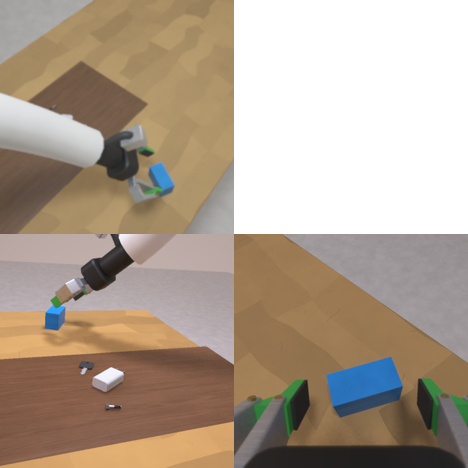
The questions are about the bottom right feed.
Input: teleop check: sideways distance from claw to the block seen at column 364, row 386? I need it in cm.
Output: Right by 0.1 cm
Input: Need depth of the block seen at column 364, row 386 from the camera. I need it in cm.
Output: 17.9 cm
